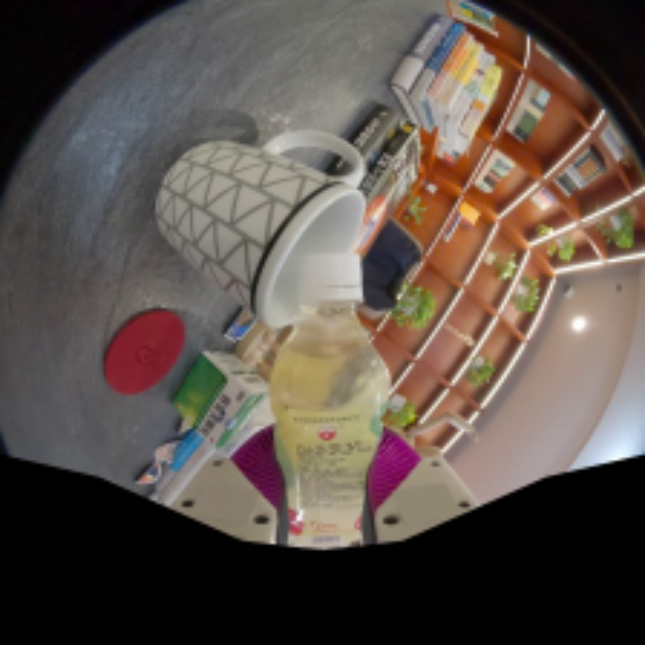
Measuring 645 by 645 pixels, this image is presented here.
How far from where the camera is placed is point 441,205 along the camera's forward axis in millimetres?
2080

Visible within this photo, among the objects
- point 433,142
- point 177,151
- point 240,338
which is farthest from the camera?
point 433,142

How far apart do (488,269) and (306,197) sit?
2.56 meters

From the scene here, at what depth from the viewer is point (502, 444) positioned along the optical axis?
1.85 m

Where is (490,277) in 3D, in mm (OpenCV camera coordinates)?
(1624, -421, 2029)

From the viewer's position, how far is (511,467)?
178.2cm

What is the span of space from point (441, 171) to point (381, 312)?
6.567 ft

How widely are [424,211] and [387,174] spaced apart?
224.7cm

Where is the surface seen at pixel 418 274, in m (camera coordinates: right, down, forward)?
(0.889, -0.433, 2.220)

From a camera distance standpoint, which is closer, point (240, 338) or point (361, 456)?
point (361, 456)

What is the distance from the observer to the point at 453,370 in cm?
219.9

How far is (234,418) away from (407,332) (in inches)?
88.16

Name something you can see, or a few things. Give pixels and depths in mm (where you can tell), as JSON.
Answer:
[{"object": "red round coaster", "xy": [148, 352], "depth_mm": 171}, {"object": "white mug", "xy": [254, 214], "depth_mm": 84}, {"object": "grey table", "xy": [116, 174]}]

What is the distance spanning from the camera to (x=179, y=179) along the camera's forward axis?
96 mm

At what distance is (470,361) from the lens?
2.02 m

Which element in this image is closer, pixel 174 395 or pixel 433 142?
pixel 174 395

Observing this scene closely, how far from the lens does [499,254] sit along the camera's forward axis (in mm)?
1979

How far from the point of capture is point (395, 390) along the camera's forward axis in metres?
2.38
